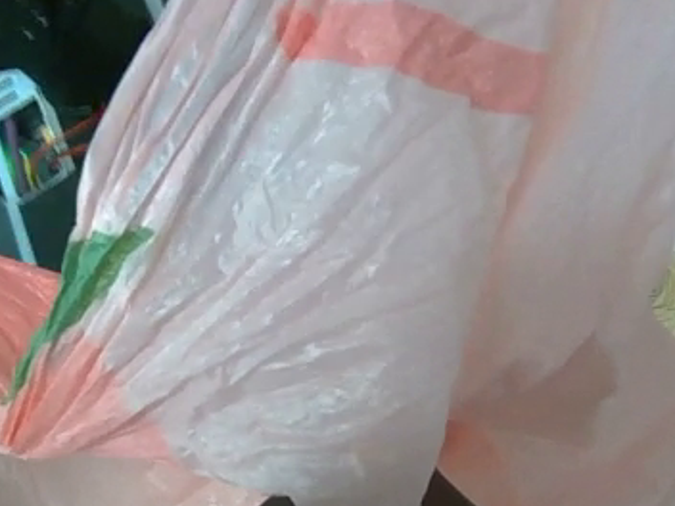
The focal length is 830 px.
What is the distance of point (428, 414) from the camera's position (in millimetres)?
104

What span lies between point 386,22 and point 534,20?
23 mm

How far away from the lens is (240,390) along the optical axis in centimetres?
11.0

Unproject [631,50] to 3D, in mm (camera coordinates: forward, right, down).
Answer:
(130, 46, -32)

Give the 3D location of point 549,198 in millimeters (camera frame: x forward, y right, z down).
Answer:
(128, 33, -8)

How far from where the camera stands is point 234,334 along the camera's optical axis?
4.41 inches

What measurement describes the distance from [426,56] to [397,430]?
0.05 metres

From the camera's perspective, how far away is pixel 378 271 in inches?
4.31

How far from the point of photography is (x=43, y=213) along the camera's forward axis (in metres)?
0.46

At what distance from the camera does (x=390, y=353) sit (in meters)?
0.11

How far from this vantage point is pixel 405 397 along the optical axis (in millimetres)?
104

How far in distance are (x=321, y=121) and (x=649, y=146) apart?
5.5cm

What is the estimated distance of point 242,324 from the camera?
0.11m

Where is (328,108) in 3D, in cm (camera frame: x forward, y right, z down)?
(11.7, -0.1, -2.0)

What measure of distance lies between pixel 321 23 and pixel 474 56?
0.02m

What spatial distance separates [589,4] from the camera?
0.422 feet
